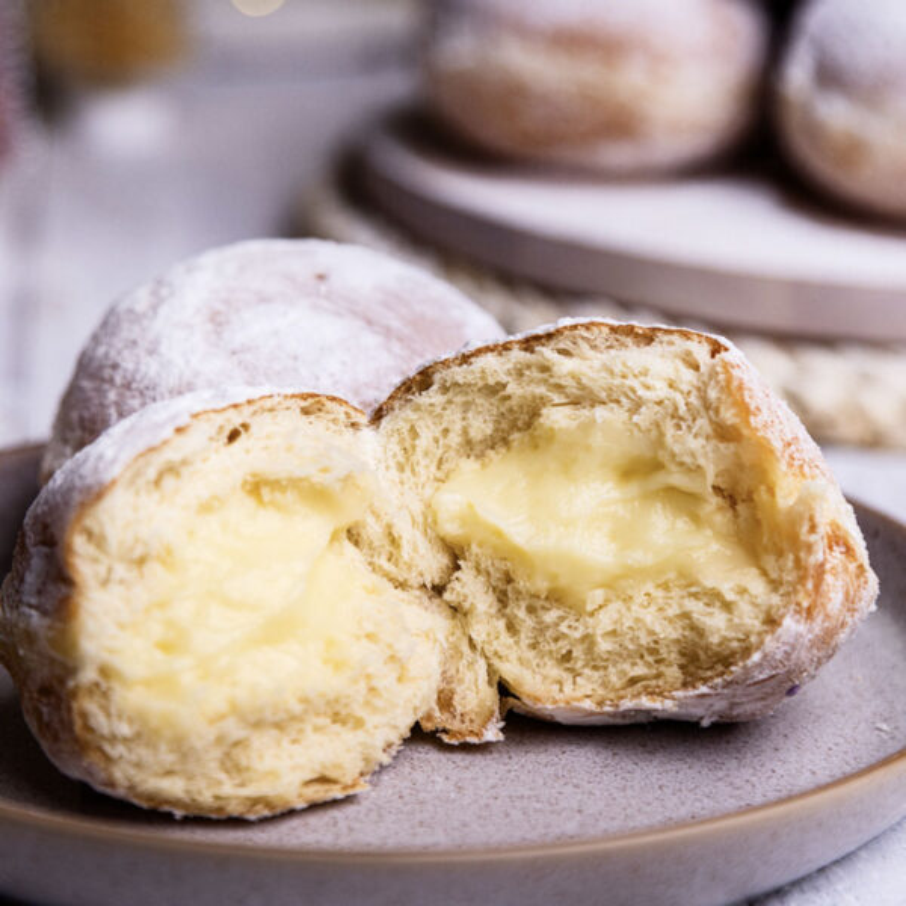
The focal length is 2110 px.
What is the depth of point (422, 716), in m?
0.349
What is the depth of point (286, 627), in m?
0.336
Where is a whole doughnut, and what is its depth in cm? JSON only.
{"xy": [265, 329], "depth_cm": 39.5}
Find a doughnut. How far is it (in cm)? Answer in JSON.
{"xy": [621, 521], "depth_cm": 35.2}
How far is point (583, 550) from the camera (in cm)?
35.0
